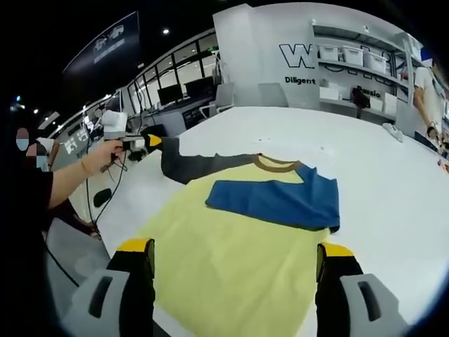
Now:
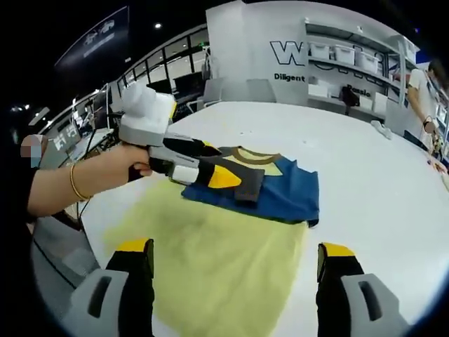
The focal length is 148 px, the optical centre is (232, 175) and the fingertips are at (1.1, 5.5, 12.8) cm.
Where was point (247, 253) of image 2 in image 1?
[272, 260]
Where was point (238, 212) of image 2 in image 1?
[262, 220]
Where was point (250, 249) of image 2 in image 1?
[275, 256]
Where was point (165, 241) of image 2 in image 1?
[189, 249]
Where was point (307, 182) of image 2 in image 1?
[327, 189]
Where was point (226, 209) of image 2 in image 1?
[250, 217]
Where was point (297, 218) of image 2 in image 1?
[320, 225]
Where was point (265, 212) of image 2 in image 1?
[289, 219]
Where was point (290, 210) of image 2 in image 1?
[313, 217]
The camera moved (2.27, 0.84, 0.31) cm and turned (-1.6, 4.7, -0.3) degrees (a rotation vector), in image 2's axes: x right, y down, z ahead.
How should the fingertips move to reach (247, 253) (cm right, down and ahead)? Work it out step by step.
In image 1: (272, 260)
Lens distortion: too large to triangulate
Estimated depth ≈ 19.8 cm
Right of the camera ≈ 2.1 cm
Down from the camera ≈ 11.6 cm
Offset = (right, down, depth) - fingertips = (2.1, 11.6, 19.8) - (1.1, 5.5, 12.8) = (1.0, 6.1, 7.0) cm
Would closing now pinch that exact spot? no
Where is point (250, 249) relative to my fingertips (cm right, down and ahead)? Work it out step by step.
In image 1: (275, 256)
Lens distortion: too large to triangulate
Estimated depth ≈ 20.2 cm
Right of the camera ≈ 2.7 cm
Down from the camera ≈ 11.1 cm
Offset = (right, down, depth) - fingertips = (2.7, 11.1, 20.2) - (1.1, 5.5, 12.8) = (1.6, 5.6, 7.4) cm
Would closing now pinch that exact spot? no
